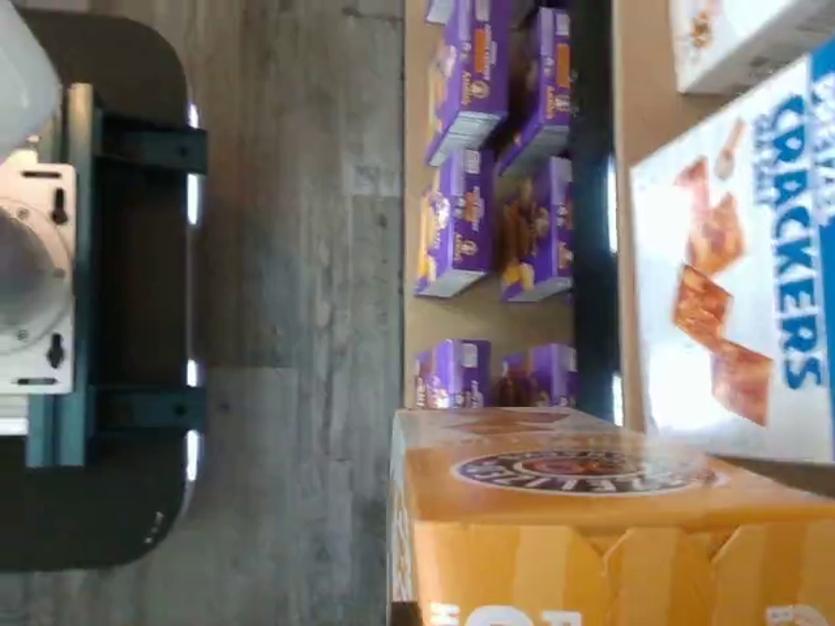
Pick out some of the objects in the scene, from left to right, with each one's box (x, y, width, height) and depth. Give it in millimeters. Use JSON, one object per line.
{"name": "purple snack box", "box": [415, 150, 78, 147], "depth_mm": 859}
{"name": "purple snack box", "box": [427, 0, 84, 166], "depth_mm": 886}
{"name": "purple snack box", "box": [434, 339, 57, 69], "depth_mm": 843}
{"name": "purple snack box", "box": [498, 8, 73, 168], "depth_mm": 923}
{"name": "purple snack box", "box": [501, 158, 72, 145], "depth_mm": 933}
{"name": "purple snack box", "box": [531, 343, 46, 64], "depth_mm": 867}
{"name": "white blue cracker box", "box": [630, 40, 205, 422], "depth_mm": 314}
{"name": "white cardboard box", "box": [669, 0, 166, 94], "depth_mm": 376}

